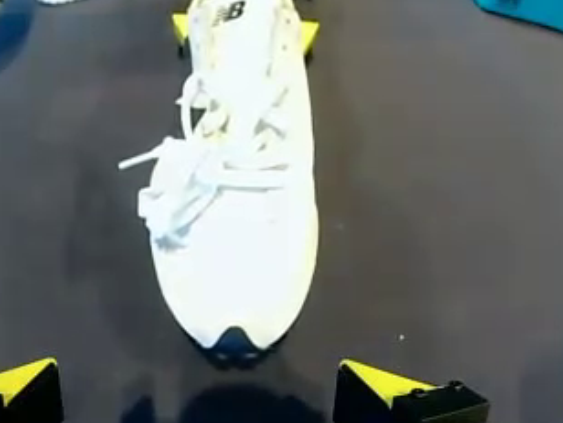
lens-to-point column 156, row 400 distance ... 8 inches
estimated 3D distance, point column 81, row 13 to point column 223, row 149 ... 13 inches
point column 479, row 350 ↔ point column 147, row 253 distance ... 10 inches
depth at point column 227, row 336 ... 7 inches
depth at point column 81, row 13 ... 14 inches
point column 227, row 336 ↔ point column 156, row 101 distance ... 8 inches
